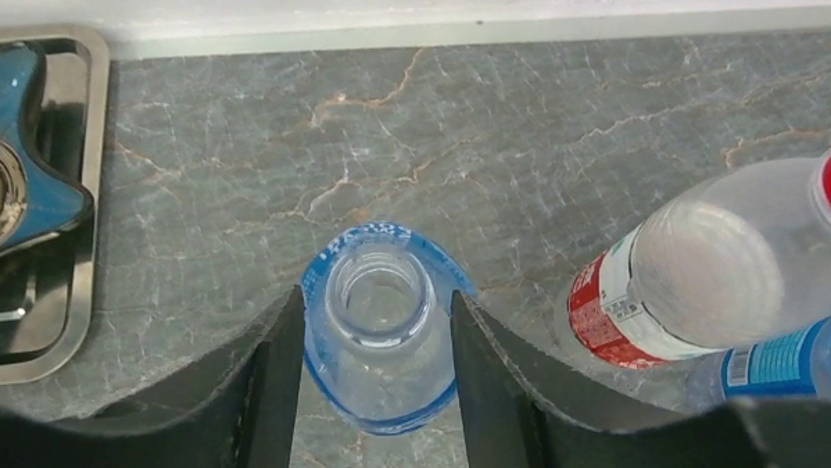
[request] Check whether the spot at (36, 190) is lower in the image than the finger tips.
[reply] No.
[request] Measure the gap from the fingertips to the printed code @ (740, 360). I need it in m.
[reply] 0.236 metres in a straight line.
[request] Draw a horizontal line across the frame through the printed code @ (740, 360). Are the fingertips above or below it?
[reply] In the frame, the fingertips are above the printed code @ (740, 360).
